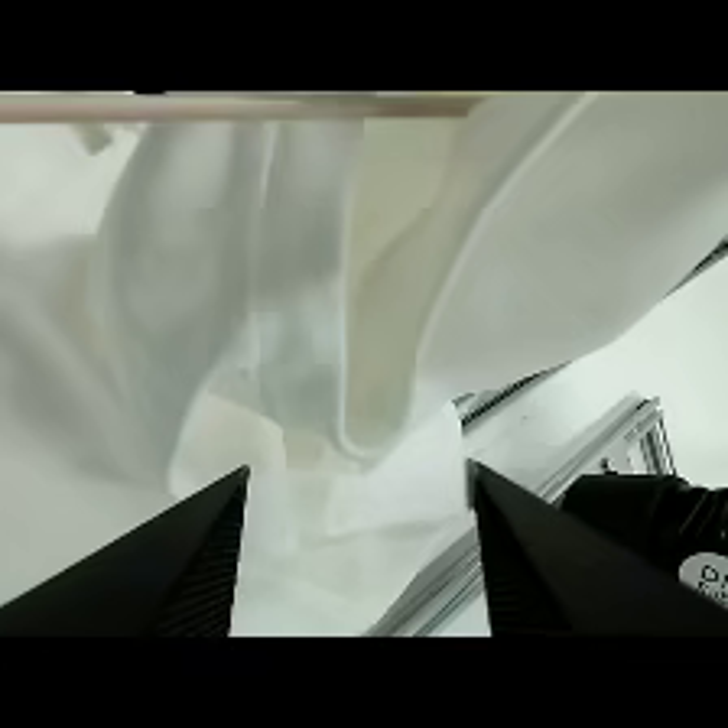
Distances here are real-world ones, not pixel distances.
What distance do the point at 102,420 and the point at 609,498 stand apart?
1.161 feet

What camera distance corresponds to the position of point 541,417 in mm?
592

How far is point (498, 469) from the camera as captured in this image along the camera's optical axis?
548mm

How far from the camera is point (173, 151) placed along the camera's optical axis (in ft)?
1.16

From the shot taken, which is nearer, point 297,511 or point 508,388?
point 297,511

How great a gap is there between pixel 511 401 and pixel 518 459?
0.04 m

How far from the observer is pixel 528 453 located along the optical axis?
0.58m

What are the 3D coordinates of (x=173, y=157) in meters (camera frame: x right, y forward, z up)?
(-0.076, 0.355, 0.100)

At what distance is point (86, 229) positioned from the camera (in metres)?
0.35

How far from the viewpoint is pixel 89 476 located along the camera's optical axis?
34.0 cm

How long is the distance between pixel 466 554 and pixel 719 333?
48.8cm

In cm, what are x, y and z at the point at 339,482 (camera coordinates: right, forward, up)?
(0.0, 43.4, -5.9)

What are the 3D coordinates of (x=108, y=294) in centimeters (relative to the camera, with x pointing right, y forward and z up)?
(-10.4, 35.2, 3.7)

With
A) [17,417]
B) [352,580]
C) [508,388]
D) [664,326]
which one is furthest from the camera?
[664,326]

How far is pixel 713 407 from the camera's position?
0.80m

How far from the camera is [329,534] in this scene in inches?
16.77

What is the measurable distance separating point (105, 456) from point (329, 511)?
0.13 metres

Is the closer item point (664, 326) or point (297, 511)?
point (297, 511)

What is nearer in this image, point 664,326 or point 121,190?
point 121,190

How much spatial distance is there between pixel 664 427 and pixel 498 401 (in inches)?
9.58

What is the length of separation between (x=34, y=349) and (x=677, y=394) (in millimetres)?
620

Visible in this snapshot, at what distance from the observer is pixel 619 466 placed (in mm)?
629

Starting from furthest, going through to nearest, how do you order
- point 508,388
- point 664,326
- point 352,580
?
1. point 664,326
2. point 508,388
3. point 352,580
